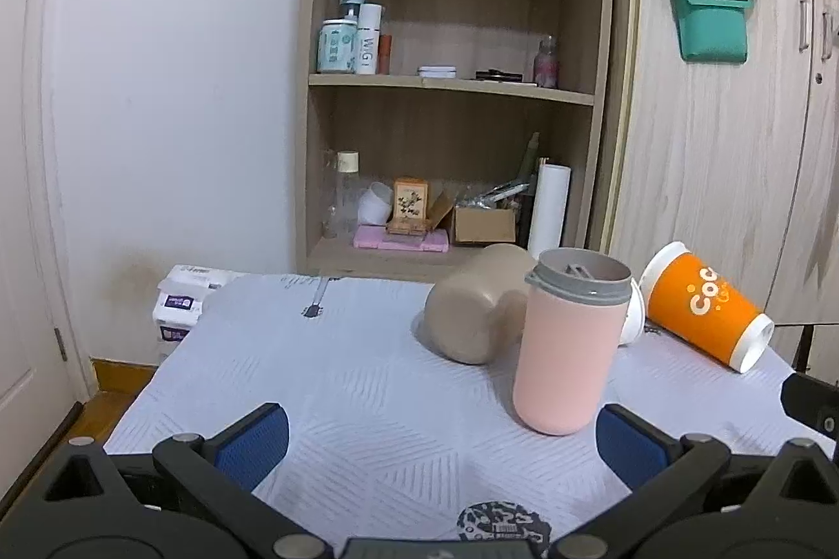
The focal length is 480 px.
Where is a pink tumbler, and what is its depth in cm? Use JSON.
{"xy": [579, 294], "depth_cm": 25.6}
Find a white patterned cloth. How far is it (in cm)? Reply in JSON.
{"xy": [404, 437], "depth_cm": 29.1}
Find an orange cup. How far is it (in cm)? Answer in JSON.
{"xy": [690, 300], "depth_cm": 41.3}
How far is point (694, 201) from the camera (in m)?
0.71
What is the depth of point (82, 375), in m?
1.19
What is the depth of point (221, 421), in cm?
28.2
